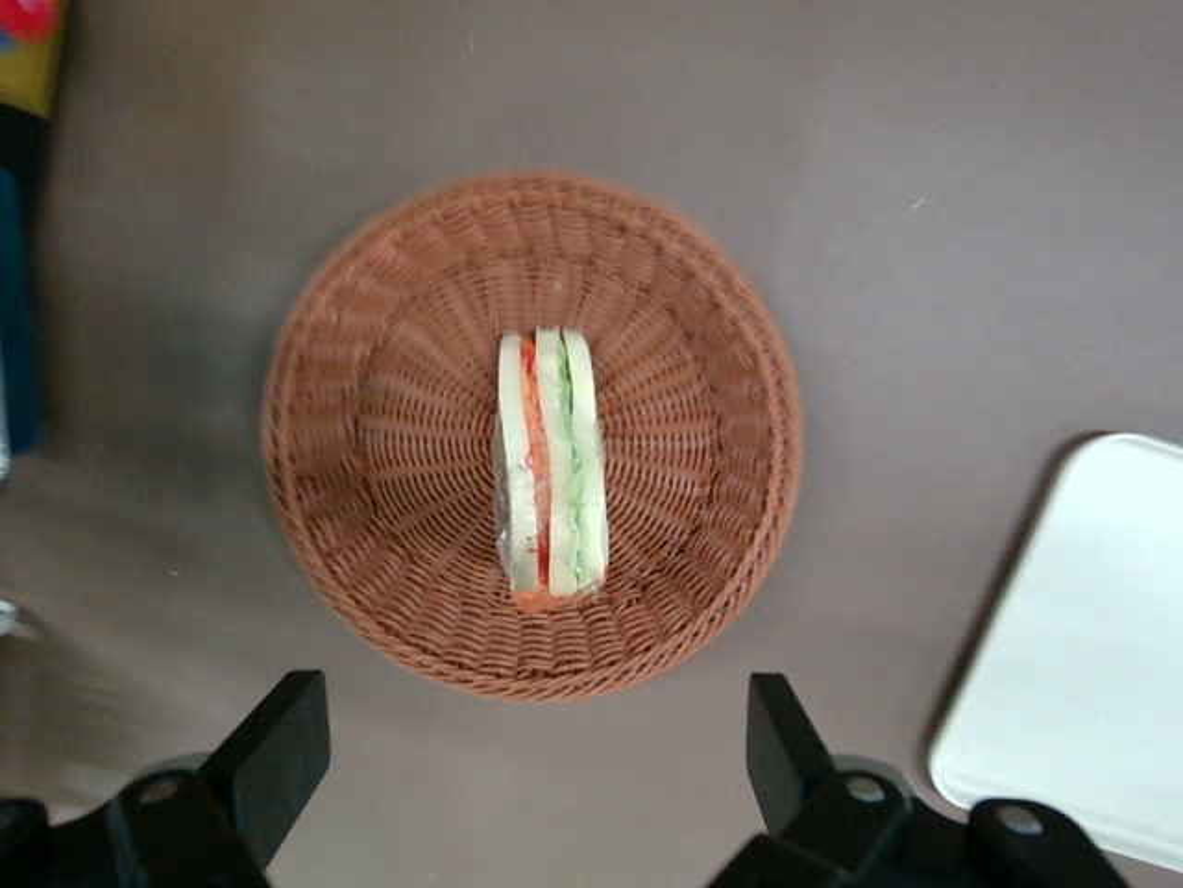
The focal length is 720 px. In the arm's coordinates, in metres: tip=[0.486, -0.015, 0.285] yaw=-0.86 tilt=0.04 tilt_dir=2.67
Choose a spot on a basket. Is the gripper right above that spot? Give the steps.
Basket: pixel (370, 370)
Spot straight below the gripper: (585, 490)
Offset right in the picture ≈ -0.132 m
Offset up in the picture ≈ 0.053 m
Picture right, in the arm's axes = (cos(yaw), sin(yaw)) = (cos(-0.86), sin(-0.86)) = (0.652, -0.758)
Picture up, in the arm's axes = (-sin(yaw), cos(yaw)) = (0.758, 0.652)
Move = offset right × picture right + offset up × picture up = -0.132 × (0.652, -0.758) + 0.053 × (0.758, 0.652) = (-0.046, 0.135) m
Goal = tip + move = (0.486, -0.015) + (-0.046, 0.135) = (0.440, 0.120) m
Length of the move = √((-0.046)² + 0.135²) = 0.143 m
Lined up (within 0.02 m)? 0.143 ≥ 0.02, so no
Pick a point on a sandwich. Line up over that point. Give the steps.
Sandwich: pixel (548, 472)
Spot straight below the gripper: (585, 490)
Offset right in the picture ≈ -0.018 m
Offset up in the picture ≈ 0.008 m
Picture right, in the arm's axes = (cos(yaw), sin(yaw)) = (cos(-0.86), sin(-0.86)) = (0.652, -0.758)
Picture up, in the arm's axes = (-sin(yaw), cos(yaw)) = (0.758, 0.652)
Move = offset right × picture right + offset up × picture up = -0.018 × (0.652, -0.758) + 0.008 × (0.758, 0.652) = (-0.006, 0.019) m
Goal = tip + move = (0.486, -0.015) + (-0.006, 0.019) = (0.480, 0.004) m
Length of the move = √((-0.006)² + 0.019²) = 0.01992 m
Lined up before moving (within 0.02 m)? 0.01992 < 0.02, so yes
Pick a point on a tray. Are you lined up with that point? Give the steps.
Tray: pixel (1091, 666)
Spot straight below the gripper: (585, 490)
Offset right in the picture ≈ 0.319 m
Offset up in the picture ≈ -0.140 m
Picture right, in the arm's axes = (cos(yaw), sin(yaw)) = (cos(-0.86), sin(-0.86)) = (0.652, -0.758)
Picture up, in the arm's axes = (-sin(yaw), cos(yaw)) = (0.758, 0.652)
Move = offset right × picture right + offset up × picture up = 0.319 × (0.652, -0.758) + (-0.140) × (0.758, 0.652) = (0.102, -0.333) m
Goal = tip + move = (0.486, -0.015) + (0.102, -0.333) = (0.588, -0.348) m
Length of the move = √(0.102² + (-0.333)²) = 0.348 m
Lined up (within 0.02 m)? 0.348 ≥ 0.02, so no
